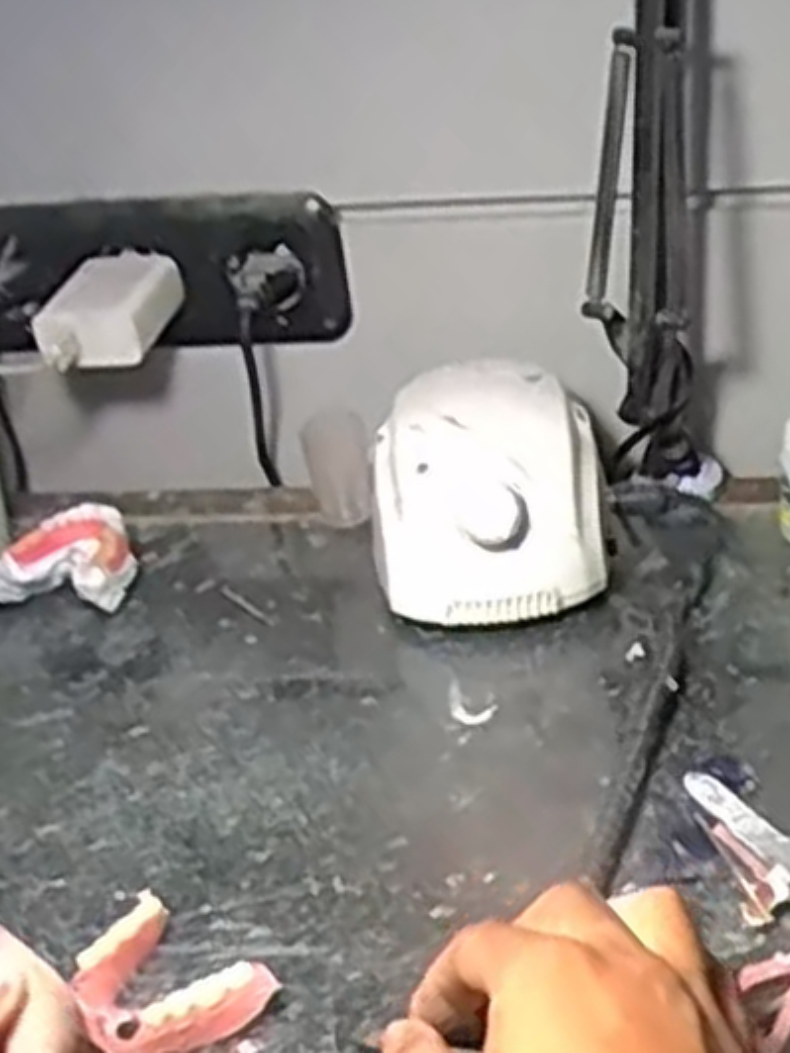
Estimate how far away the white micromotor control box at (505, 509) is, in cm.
65.1
